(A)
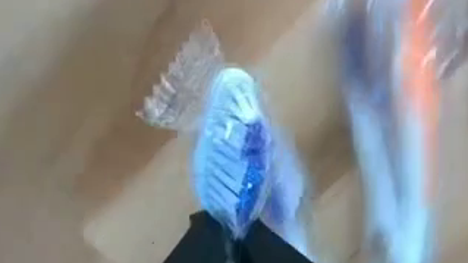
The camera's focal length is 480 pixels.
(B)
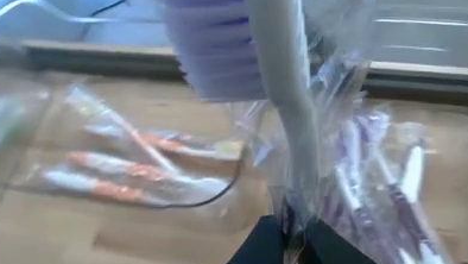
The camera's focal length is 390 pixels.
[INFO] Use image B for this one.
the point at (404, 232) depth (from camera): 10.7 inches.
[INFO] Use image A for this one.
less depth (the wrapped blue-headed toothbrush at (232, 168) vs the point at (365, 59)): The wrapped blue-headed toothbrush at (232, 168).
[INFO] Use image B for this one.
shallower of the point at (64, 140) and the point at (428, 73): The point at (428, 73).
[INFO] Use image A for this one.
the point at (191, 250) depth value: 3.3 inches.
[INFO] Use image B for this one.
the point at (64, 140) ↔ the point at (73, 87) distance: 2.2 inches.
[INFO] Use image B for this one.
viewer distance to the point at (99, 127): 15.3 inches.
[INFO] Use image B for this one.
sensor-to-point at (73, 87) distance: 15.5 inches.
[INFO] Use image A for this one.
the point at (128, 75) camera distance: 4.4 inches.
